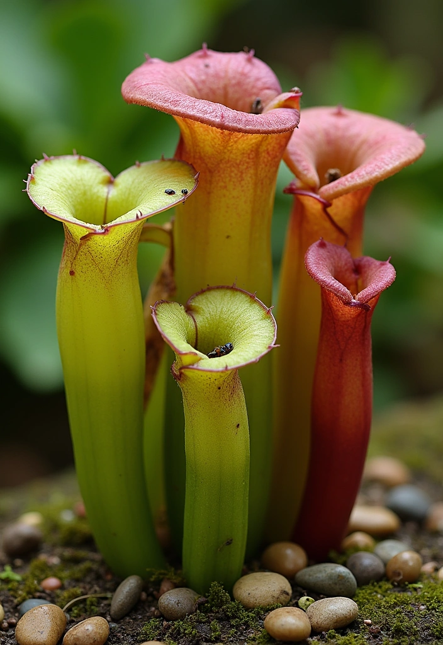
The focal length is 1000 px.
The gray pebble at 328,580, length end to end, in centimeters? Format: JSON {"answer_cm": 2}
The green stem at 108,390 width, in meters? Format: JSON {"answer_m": 0.02}
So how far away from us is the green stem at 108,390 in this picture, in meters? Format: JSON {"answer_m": 0.30}
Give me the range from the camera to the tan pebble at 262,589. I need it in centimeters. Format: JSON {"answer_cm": 31}
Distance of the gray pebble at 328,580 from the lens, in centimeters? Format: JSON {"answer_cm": 31}
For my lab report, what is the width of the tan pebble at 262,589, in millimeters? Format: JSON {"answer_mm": 11}
